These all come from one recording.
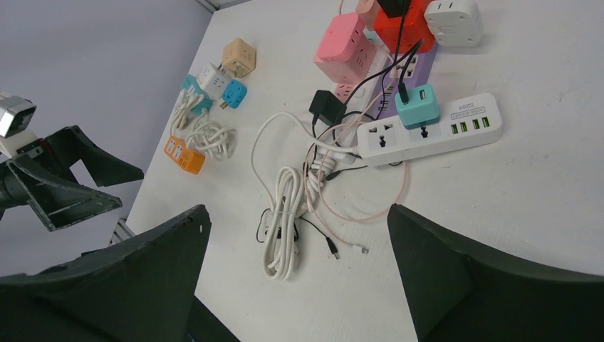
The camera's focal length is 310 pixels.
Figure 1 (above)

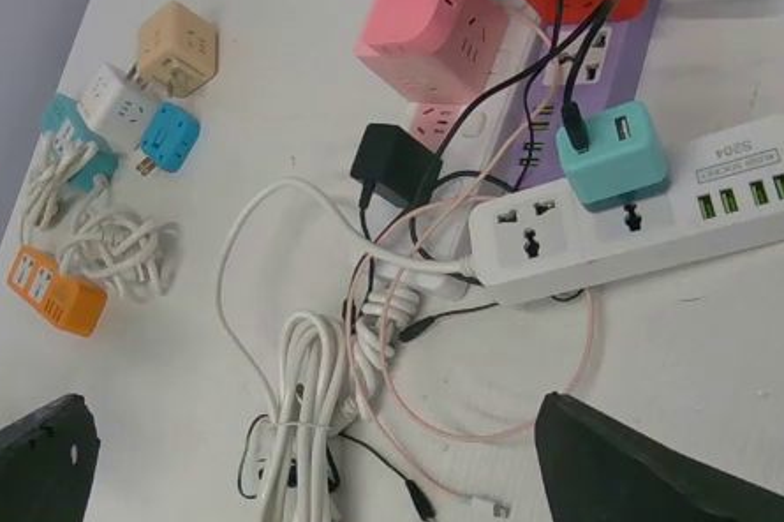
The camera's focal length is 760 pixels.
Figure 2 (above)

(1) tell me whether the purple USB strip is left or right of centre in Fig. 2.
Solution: Right.
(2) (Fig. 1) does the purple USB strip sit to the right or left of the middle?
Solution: Right.
